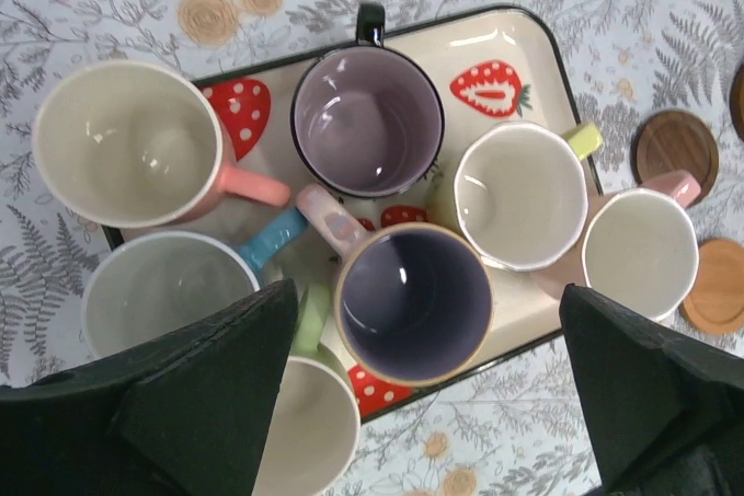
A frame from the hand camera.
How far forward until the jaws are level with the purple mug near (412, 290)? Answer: 11.7 cm
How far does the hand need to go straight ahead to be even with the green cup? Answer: 0.5 cm
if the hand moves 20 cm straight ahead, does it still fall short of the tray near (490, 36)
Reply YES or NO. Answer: YES
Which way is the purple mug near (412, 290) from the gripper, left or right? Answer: left
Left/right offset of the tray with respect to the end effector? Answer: 4.5 cm to the right
